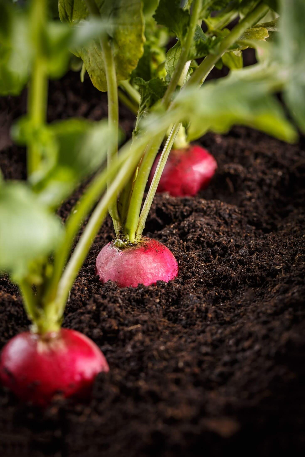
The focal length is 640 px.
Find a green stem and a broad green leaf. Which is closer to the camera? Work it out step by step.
Green stem: at (111, 118), depth ≈ 24.2 cm
Broad green leaf: at (234, 108), depth ≈ 16.8 cm
Compare the depths: 16.8 < 24.2
Closer to the camera: broad green leaf
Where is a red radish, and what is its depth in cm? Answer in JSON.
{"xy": [136, 263], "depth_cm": 24.6}
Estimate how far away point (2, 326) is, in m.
0.219
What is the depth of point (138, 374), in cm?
19.9
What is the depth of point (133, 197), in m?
0.242
